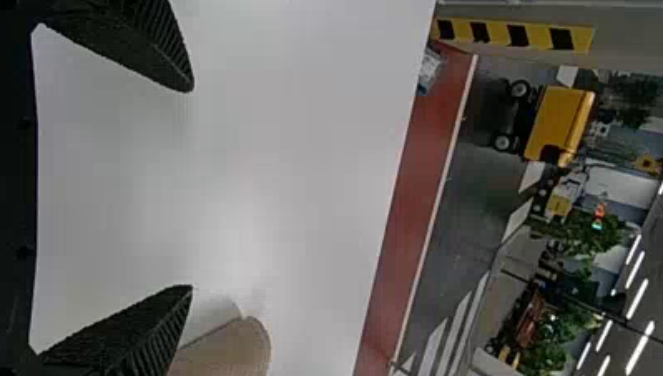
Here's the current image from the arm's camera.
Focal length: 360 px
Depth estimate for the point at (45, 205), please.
approx. 0.19 metres
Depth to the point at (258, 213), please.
approx. 0.32 metres
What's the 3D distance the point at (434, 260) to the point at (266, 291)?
approx. 3.40 metres
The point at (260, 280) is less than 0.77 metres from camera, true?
yes
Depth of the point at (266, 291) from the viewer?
approx. 0.36 metres
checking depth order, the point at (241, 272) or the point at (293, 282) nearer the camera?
the point at (241, 272)
